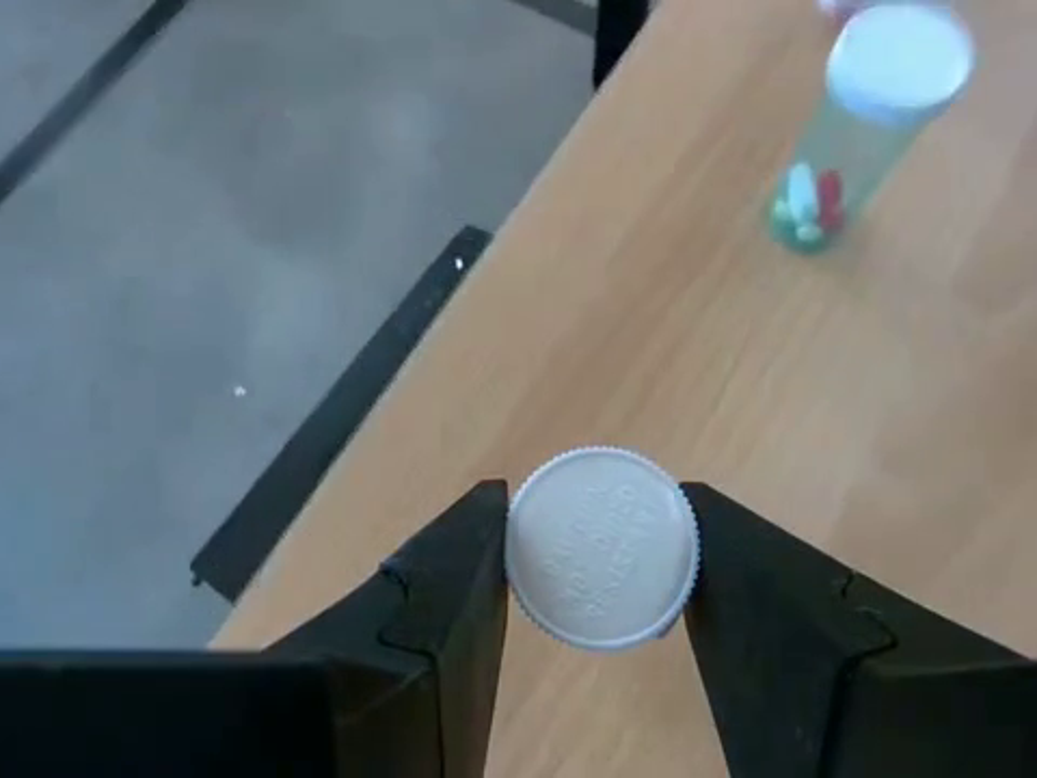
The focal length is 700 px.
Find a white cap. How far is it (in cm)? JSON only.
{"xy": [601, 517], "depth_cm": 9.2}
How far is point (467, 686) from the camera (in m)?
0.07
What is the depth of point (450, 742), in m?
0.06
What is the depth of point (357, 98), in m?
1.33
